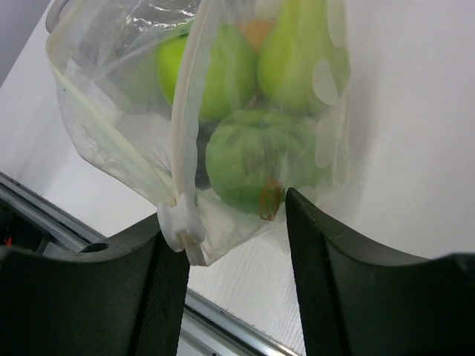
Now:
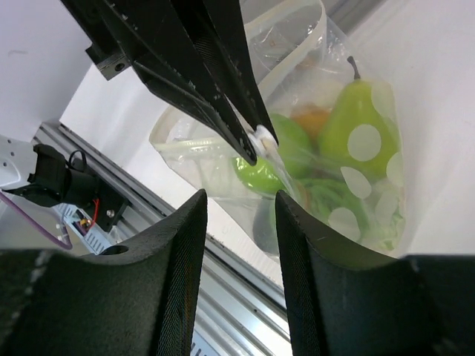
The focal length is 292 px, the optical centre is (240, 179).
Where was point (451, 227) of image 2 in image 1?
[433, 215]
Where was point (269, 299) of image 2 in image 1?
[230, 337]
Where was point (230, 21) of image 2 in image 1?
moved
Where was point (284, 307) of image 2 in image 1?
[250, 345]
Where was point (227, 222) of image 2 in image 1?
hidden
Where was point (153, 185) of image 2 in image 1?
[81, 213]
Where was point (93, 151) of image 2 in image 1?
[9, 181]
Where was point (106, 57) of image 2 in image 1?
moved
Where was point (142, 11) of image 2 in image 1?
moved
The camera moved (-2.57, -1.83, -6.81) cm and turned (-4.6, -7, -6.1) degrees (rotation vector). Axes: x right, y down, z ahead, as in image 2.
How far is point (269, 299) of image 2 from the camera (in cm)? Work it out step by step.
Same point in image 1: (230, 337)
Lens distortion: small
With the camera's turn undone = (230, 337) rotated by (4.6, 7, 6.1) degrees = (250, 308)
Shift in x = 250 − 269 = -19 px
Pixels from centre = 250 − 240 = 10 px
Depth = (focal length × move right − pixels from centre × move ahead) ÷ shift = (292 × (-2.57) − 10 × (-6.81)) ÷ (-19) = (-750.44 − (-68.1)) ÷ (-19) = -682.34 ÷ (-19) = 35.9 cm
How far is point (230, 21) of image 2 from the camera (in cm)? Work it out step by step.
Same point in image 1: it moved, so can't triangulate
Depth by eye ≈ 12.6 cm
